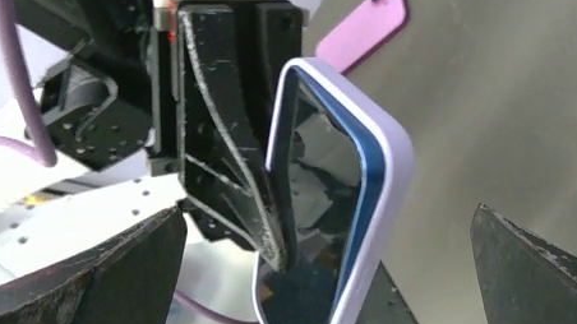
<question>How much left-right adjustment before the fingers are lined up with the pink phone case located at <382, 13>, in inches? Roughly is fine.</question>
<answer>The TCP must translate sideways to align with the pink phone case located at <382, 13>, by 2 inches to the right.</answer>
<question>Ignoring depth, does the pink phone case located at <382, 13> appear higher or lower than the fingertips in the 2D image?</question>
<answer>The pink phone case located at <382, 13> is higher in the 2D image.</answer>
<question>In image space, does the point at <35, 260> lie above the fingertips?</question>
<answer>No.</answer>
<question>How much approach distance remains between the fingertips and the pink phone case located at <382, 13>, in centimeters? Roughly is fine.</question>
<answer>Moving straight along its axis, the tool tip reaches the level of the pink phone case located at <382, 13> after 39 centimeters.</answer>
